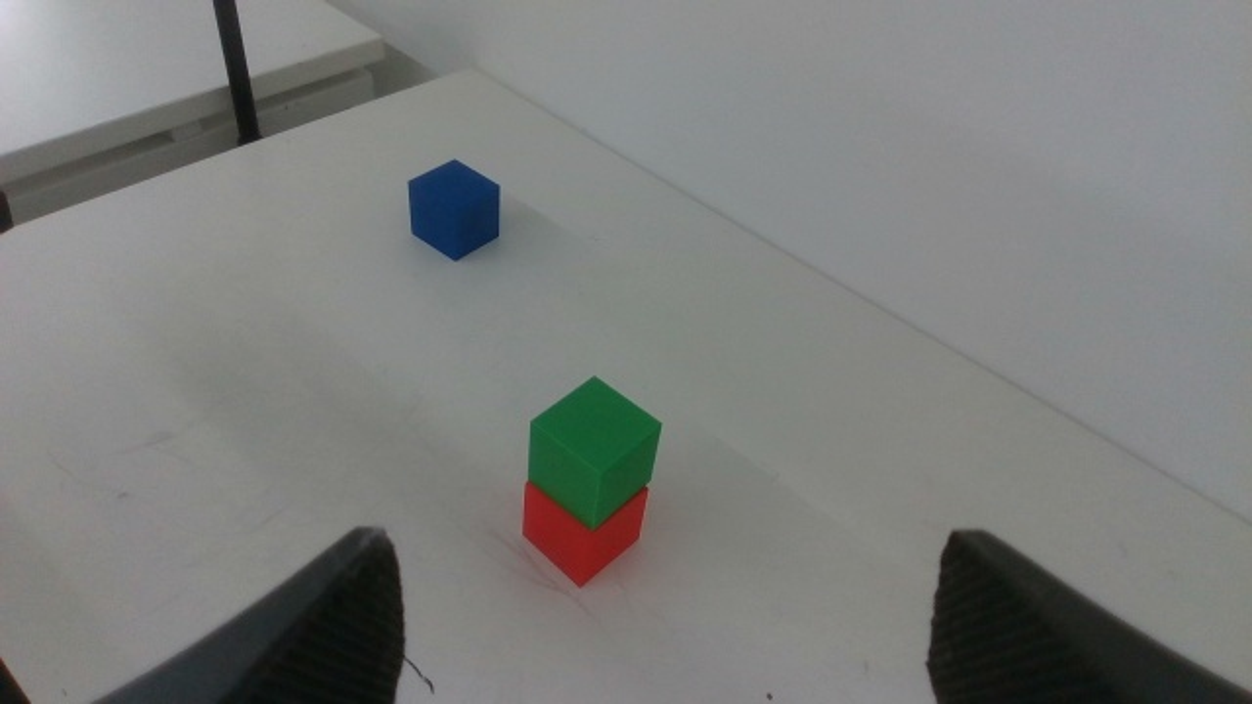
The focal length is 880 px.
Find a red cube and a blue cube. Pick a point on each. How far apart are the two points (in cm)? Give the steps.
Red cube: pixel (580, 548), depth ≈ 49.5 cm
Blue cube: pixel (454, 194), depth ≈ 67.4 cm
Offset across the image ≈ 25.3 cm
Depth offset = 67.4 - 49.5 = 17.9 cm
Straight-line distance = √(offset across the image² + depth offset²) = √(25.3² + 17.9²) = 31.0 cm
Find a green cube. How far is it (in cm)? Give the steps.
Location: (593, 433)
Edges: (543, 411), (640, 488)
Size in pixels = √((640 - 543)² + (488 - 411)²) = 124 px
Physical size ≈ 7.0 cm
Depth = focal length · physical size / size in pixels = 880 · 7.0 / 124 = 49.7 cm
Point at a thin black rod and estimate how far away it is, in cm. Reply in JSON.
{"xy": [249, 106], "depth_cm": 81.1}
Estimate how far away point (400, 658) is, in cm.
11.5
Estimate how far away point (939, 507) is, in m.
0.595
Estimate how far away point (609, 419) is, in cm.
46.8
